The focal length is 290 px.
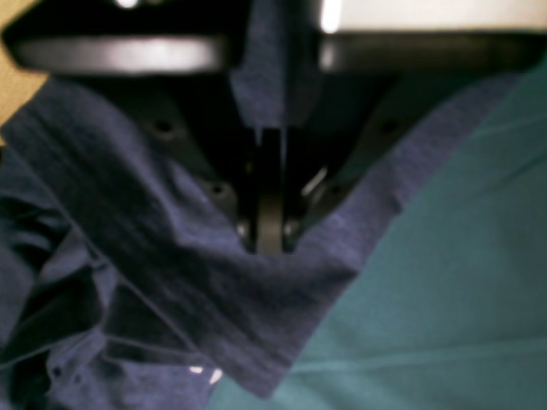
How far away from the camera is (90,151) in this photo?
16.4cm

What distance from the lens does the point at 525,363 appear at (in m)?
0.197

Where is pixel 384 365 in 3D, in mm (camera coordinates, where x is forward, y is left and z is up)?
(212, -77, -112)

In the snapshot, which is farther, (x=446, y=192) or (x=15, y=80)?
(x=15, y=80)

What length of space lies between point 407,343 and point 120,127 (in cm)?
22.3

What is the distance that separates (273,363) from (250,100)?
16.1 cm

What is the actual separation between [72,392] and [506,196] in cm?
31.1

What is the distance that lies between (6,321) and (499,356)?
13.30 inches

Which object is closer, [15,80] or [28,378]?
[28,378]

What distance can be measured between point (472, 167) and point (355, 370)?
0.156 meters

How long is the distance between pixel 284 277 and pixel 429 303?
9.7 cm

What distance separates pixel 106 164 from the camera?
0.542 ft

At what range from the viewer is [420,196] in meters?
0.180

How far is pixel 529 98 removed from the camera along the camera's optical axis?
0.158 metres

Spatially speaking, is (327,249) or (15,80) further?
(15,80)

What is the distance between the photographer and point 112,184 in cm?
16.5

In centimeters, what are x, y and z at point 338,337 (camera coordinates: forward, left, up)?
(21.2, -4.5, -9.5)

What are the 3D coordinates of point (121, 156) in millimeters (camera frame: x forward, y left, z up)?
(164, 83, 26)

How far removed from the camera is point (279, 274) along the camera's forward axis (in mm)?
184

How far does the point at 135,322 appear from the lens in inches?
6.76

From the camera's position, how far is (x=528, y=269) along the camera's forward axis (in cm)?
18.3
